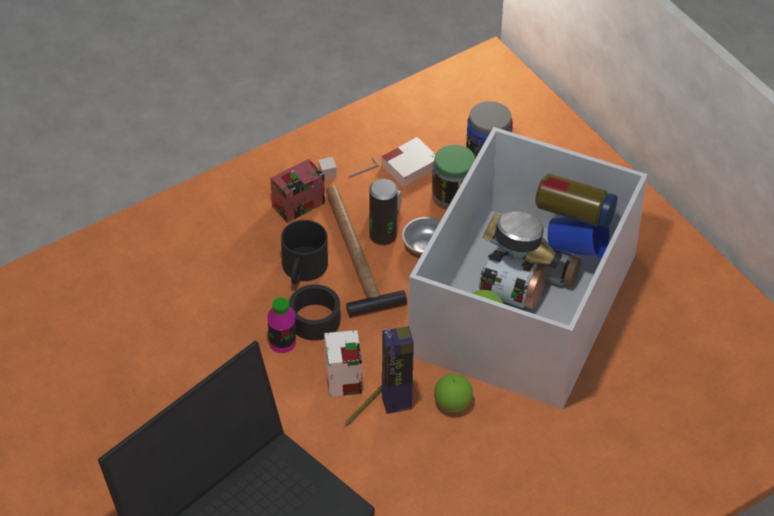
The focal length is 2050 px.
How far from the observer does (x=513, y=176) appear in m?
3.850

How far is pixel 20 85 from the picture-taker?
17.558 feet

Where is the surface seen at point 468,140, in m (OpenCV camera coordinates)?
(0.157, -0.228, 3.971)

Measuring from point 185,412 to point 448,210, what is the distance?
2.022 ft

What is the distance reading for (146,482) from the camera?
338.1cm

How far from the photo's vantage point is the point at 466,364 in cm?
365.9

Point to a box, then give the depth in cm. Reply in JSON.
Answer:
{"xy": [397, 369], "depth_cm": 353.6}

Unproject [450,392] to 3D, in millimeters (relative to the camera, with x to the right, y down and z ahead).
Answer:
(111, 235, 3585)

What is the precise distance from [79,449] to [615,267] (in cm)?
100.9

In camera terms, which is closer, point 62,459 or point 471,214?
point 62,459

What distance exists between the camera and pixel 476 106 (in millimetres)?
3953

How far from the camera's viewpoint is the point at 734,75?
362.9 centimetres

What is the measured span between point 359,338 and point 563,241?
1.360ft

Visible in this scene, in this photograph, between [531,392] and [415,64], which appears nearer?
[531,392]

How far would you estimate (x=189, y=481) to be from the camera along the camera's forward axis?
3454 mm

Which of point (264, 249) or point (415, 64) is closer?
point (264, 249)

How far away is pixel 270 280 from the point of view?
12.564 ft

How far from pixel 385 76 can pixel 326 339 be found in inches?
74.08

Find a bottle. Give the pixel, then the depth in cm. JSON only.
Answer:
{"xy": [281, 326], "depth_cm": 365.8}
